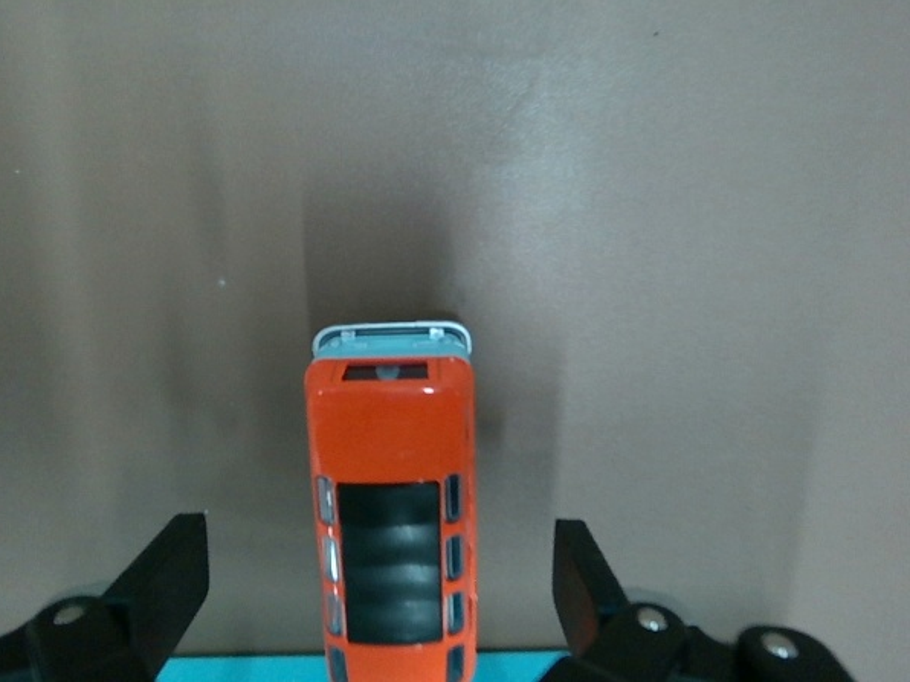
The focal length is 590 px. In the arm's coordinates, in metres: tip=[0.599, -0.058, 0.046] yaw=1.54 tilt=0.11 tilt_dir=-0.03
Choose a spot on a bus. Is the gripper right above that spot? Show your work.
Bus: at (388, 501)
Where the gripper would land: (386, 533)
Gap right in the image ≈ 0.001 m
Gap up in the image ≈ 0.012 m
Image right, in the arm's axes = (cos(yaw), sin(yaw)) = (cos(1.54), sin(1.54)) = (0.031, 1.000)
Image up, in the arm's axes = (-sin(yaw), cos(yaw)) = (-1.000, 0.031)
Move = gap right * image right + gap up * image up = 0.001 * (0.031, 1.000) + 0.012 * (-1.000, 0.031) = (-0.012, 0.001) m
Target = tip + move = (0.599, -0.058) + (-0.012, 0.001) = (0.587, -0.057) m
Length of the move = sqrt((-0.012)^2 + 0.001^2) = 0.012 m
Lined up (within 0.02 m)? 0.012 < 0.02, so yes
